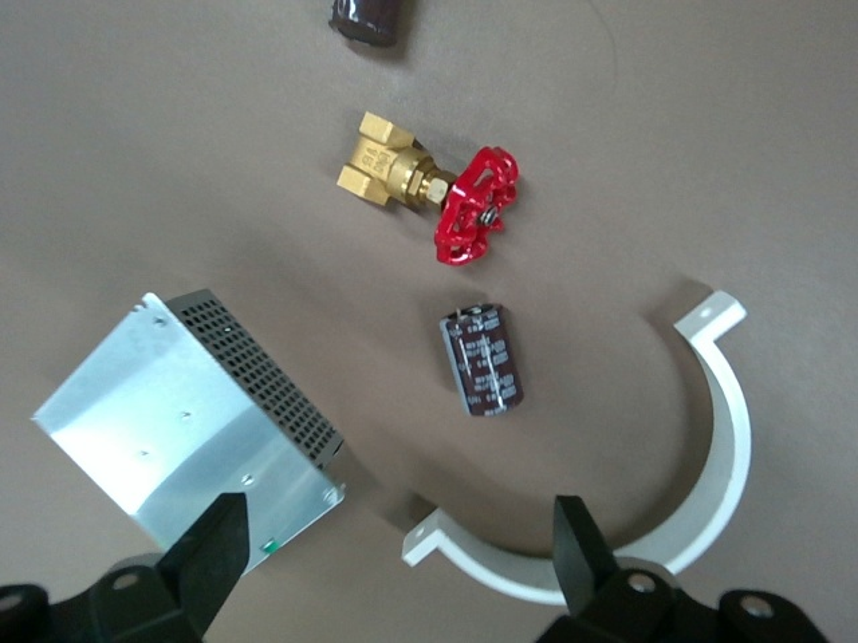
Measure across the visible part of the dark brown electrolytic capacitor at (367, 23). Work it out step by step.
Physical size ≈ 2.7 cm
Edges: (331, 23), (396, 23)
Apparent size = 396 - 331 = 65 px
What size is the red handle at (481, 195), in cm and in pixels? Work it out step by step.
Physical size ≈ 4.9 cm
Edges: (455, 264), (500, 149)
Apparent size = sqrt((500 - 455)^2 + (264 - 149)^2) = 123 px
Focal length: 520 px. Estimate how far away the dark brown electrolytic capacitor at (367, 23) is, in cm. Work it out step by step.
Depth = focal length * physical size / apparent size = 520 * 2.7 / 65 = 21.6 cm
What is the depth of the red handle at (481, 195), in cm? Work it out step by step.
Depth = focal length * physical size / apparent size = 520 * 4.9 / 123 = 20.7 cm
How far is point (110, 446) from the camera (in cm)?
25.3
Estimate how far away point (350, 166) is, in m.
0.22
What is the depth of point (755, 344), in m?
0.24
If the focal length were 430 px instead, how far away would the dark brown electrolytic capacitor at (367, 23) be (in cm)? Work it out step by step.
Depth = focal length * physical size / apparent size = 430 * 2.7 / 65 = 17.9 cm
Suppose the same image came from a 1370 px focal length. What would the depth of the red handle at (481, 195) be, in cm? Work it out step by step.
Depth = focal length * physical size / apparent size = 1370 * 4.9 / 123 = 54.6 cm
